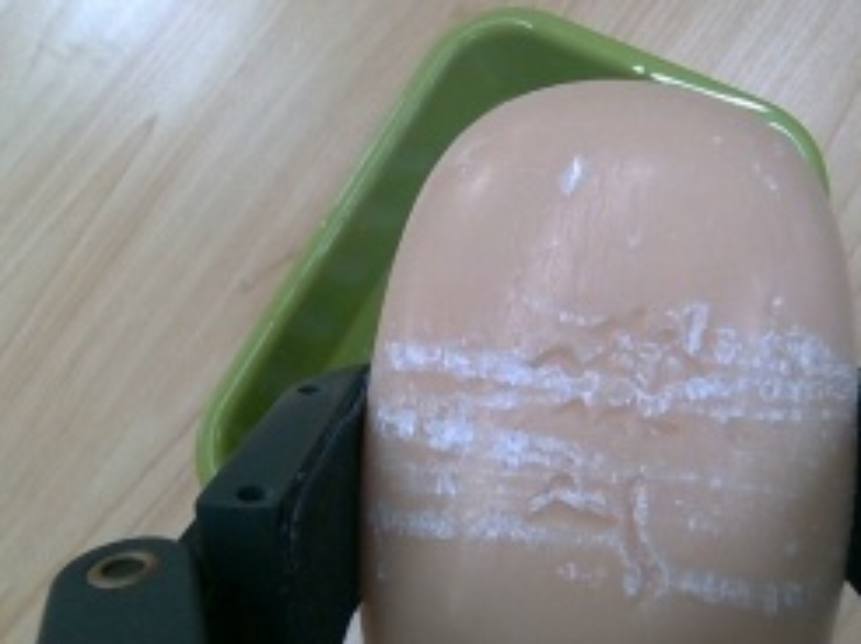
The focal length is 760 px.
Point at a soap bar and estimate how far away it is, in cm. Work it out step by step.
Location: (610, 446)
Opposite edges: (365, 447), (851, 461)
Apparent size = √((851 - 365)² + (461 - 447)²) = 486 px
Physical size ≈ 5.4 cm
Depth = focal length · physical size / apparent size = 760 · 5.4 / 486 = 8.4 cm
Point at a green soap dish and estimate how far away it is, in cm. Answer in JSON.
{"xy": [519, 50], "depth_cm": 16.7}
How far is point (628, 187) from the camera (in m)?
0.082
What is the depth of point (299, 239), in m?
0.206
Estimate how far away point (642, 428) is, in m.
0.077
